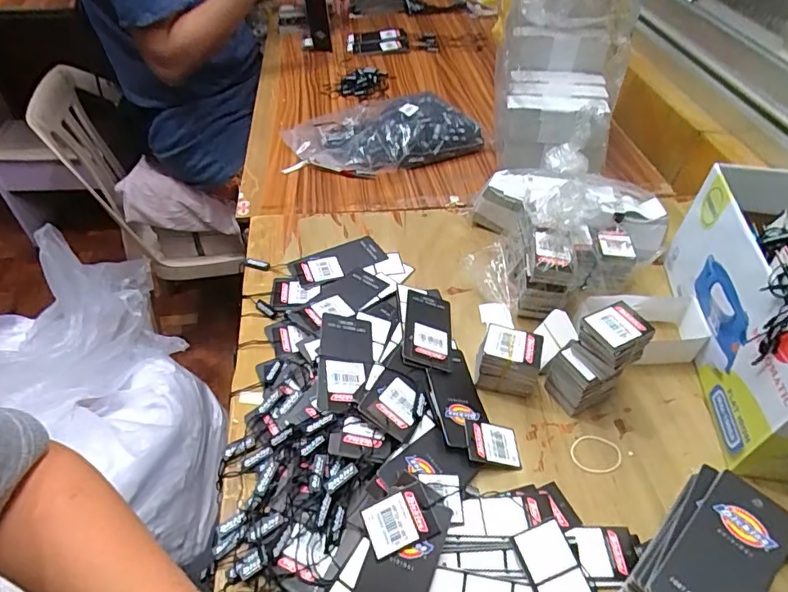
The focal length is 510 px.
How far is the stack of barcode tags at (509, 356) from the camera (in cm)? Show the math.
Edges: (515, 329), (500, 393)
Actual size: about 6.1 cm
Size in the image = sqrt((515 - 500)^2 + (393 - 329)^2) = 66 px
Distance = focal length * actual size / size in the image = 510 * 6.1 / 66 = 47.1 cm
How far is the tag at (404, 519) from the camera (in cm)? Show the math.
Edges: (368, 537), (430, 508)
Actual size: about 4.9 cm
Size in the image = sqrt((430 - 368)^2 + (537 - 508)^2) = 68 px
Distance = focal length * actual size / size in the image = 510 * 4.9 / 68 = 36.8 cm
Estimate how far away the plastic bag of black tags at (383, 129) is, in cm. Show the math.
Edges: (295, 154), (472, 119)
Actual size: about 26.9 cm
Size in the image = sqrt((472 - 295)^2 + (154 - 119)^2) = 180 px
Distance = focal length * actual size / size in the image = 510 * 26.9 / 180 = 76.2 cm
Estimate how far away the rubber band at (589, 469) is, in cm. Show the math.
Edges: (569, 454), (622, 454)
Actual size: about 4.6 cm
Size in the image = 622 - 569 = 53 px
Distance = focal length * actual size / size in the image = 510 * 4.6 / 53 = 44.3 cm
